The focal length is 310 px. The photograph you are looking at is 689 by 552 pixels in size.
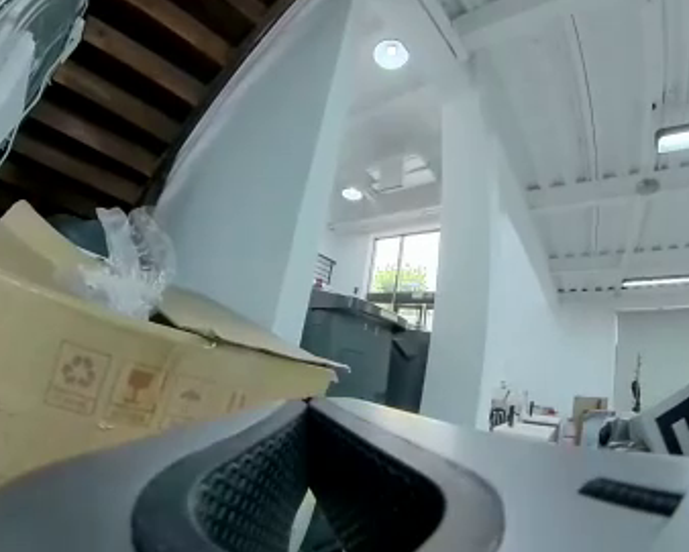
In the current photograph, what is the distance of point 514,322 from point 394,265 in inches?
99.96

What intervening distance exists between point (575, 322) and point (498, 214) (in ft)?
17.330

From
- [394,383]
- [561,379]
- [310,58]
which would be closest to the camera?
[310,58]

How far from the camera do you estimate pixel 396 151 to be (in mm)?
4373

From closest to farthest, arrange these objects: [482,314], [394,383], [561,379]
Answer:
[482,314]
[394,383]
[561,379]

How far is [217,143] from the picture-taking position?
1431 millimetres

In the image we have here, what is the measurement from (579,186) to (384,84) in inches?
108.72

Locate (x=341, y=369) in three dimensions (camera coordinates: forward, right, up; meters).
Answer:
(0.484, -0.003, -0.149)

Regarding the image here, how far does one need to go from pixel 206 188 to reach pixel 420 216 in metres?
3.988

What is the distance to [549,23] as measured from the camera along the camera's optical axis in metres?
1.222

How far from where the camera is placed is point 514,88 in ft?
5.772

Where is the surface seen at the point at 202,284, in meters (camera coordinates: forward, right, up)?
(0.990, -0.486, -0.033)

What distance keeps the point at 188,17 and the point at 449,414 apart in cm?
215.4

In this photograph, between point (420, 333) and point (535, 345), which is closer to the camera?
point (420, 333)

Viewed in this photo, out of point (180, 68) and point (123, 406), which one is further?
point (180, 68)

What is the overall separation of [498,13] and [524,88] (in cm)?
69.3

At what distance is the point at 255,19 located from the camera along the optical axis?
1.158 metres

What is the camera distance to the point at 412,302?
15.402 feet

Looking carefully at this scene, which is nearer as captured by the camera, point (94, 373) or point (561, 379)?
point (94, 373)

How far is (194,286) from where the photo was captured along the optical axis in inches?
40.45

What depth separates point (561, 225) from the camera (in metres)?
3.258

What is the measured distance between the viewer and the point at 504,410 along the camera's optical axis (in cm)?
237.9

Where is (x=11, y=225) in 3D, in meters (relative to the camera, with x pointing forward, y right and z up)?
(0.423, -0.698, 0.098)
